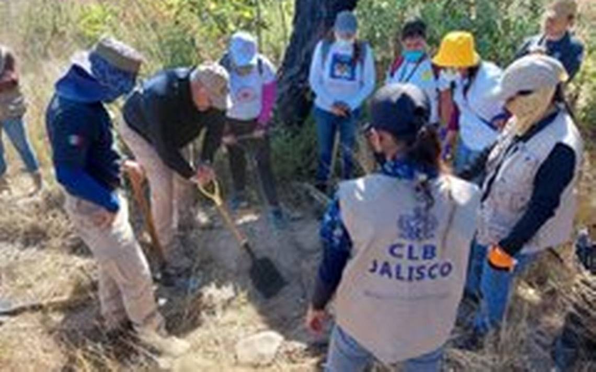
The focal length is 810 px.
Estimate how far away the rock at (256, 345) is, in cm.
476.2
